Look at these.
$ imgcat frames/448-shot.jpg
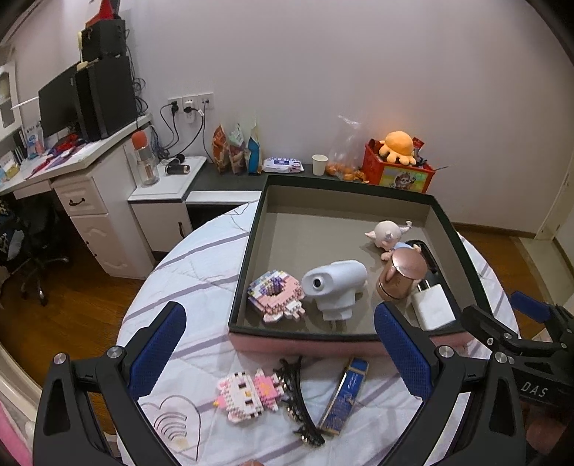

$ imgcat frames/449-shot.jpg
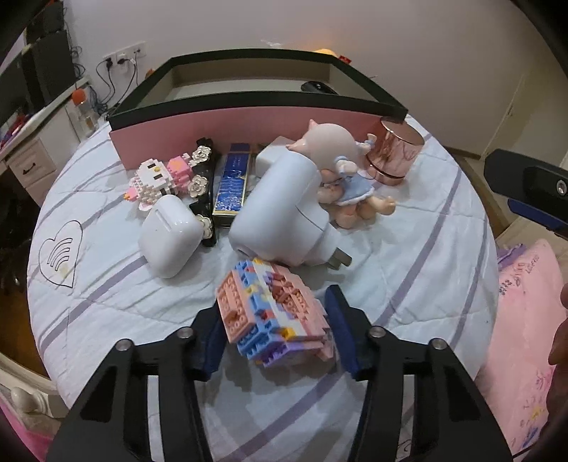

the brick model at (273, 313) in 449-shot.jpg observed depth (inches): 3.1
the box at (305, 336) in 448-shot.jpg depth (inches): 6.5
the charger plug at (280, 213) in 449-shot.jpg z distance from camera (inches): 4.0
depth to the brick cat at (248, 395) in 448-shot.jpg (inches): 5.9
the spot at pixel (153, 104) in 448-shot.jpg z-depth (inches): 36.3
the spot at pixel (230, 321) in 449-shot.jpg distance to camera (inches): 3.3
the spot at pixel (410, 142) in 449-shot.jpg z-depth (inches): 5.7
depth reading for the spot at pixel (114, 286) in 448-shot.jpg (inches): 40.0
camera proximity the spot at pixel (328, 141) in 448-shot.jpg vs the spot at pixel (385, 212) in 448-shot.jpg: spot at pixel (385, 212) in 448-shot.jpg
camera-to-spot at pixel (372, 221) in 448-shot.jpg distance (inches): 13.8
